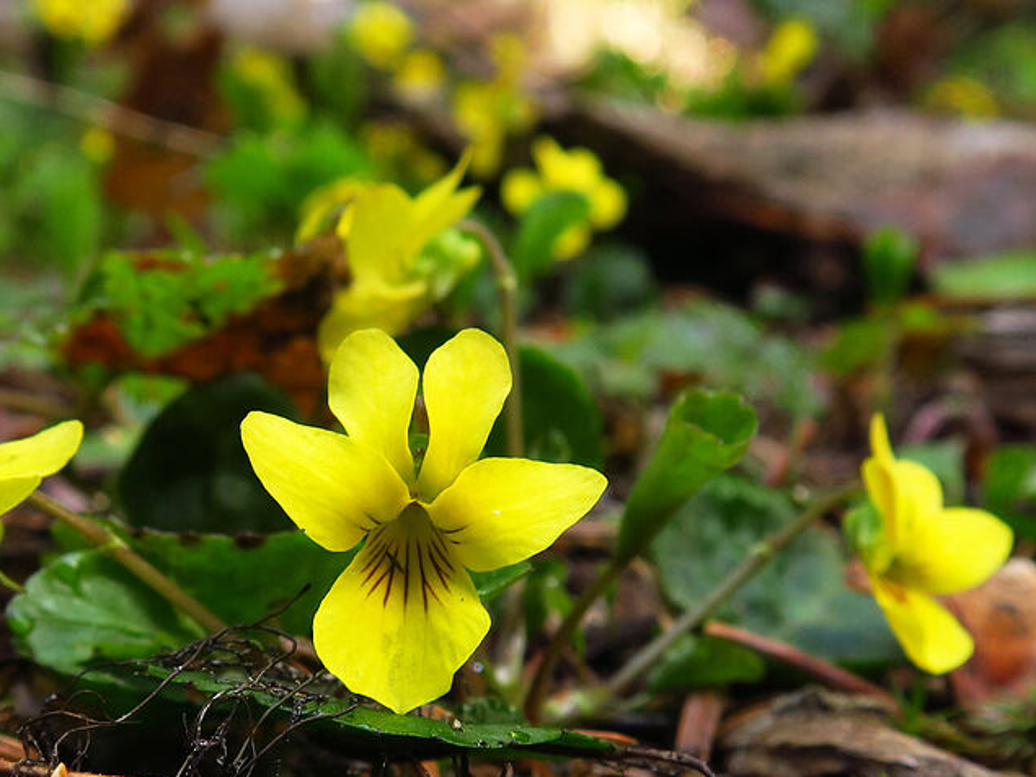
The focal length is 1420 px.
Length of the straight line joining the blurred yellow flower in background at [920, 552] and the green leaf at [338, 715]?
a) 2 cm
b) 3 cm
b) 3 cm
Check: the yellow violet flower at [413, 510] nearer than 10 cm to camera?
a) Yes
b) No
a) Yes
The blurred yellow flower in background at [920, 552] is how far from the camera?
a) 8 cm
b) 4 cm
a) 8 cm
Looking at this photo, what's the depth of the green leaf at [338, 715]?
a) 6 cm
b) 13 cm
a) 6 cm
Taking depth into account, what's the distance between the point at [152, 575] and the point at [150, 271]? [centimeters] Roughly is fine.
2 cm
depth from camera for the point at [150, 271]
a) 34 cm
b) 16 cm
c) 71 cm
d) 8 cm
d) 8 cm
